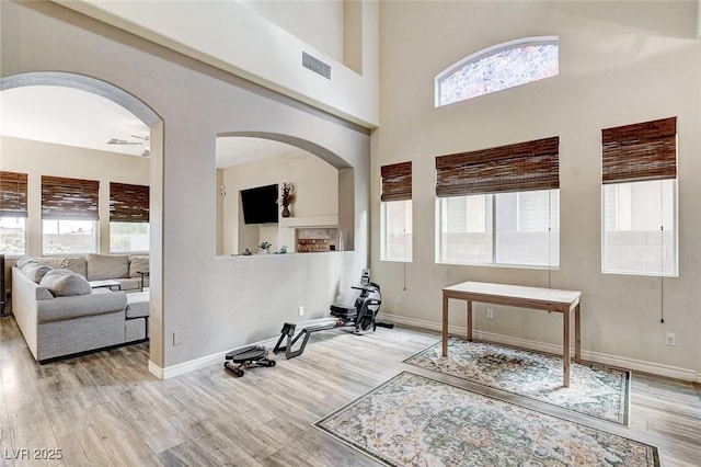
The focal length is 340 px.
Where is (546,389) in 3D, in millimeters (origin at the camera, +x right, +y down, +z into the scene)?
(1711, 1366, 2973)

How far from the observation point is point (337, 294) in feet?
16.8

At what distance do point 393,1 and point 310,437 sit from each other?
596 centimetres

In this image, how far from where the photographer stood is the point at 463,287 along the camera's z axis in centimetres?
387

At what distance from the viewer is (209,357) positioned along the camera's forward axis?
3514 millimetres

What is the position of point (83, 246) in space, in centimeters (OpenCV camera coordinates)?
(-574, 27, 731)

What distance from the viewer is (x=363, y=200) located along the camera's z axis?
546 centimetres

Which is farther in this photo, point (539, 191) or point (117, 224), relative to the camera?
point (117, 224)

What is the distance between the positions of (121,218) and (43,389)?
5711mm

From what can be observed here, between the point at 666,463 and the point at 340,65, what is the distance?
16.6 ft

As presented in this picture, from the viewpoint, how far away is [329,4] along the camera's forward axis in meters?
5.22

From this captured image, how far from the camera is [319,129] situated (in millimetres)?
4703

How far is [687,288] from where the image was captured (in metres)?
3.17

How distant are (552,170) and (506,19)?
6.62ft

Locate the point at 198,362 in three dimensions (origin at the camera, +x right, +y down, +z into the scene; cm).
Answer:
(-153, 130, 342)

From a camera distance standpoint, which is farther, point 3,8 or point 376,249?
point 376,249

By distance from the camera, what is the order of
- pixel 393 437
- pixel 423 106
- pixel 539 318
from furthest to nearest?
1. pixel 423 106
2. pixel 539 318
3. pixel 393 437

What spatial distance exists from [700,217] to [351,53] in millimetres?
4721

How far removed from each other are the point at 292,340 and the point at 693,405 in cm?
363

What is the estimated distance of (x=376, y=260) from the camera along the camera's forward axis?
5.52 m

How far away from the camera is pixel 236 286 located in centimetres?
378

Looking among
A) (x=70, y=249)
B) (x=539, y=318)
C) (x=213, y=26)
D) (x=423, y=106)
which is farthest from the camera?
(x=70, y=249)

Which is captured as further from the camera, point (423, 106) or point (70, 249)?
point (70, 249)
